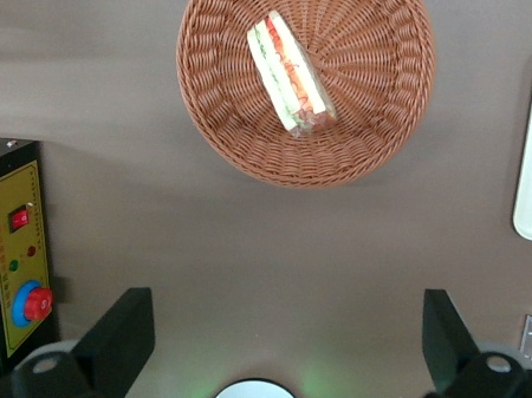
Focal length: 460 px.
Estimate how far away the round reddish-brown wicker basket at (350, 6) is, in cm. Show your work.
Real size ≈ 29.0 cm
Edges: (177, 57), (434, 57)
Apparent size = 434 - 177 = 257 px
Distance from the camera = focal length * real size / apparent size = 460 * 29.0 / 257 = 51.9 cm
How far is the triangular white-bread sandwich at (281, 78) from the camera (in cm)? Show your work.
Real size ≈ 5.3 cm
Edges: (265, 87), (309, 64)
Apparent size = sqrt((309 - 265)^2 + (87 - 64)^2) = 50 px
Distance from the camera = focal length * real size / apparent size = 460 * 5.3 / 50 = 48.8 cm
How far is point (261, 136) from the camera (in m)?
0.59
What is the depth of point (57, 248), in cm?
64.9
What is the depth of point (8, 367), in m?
0.58
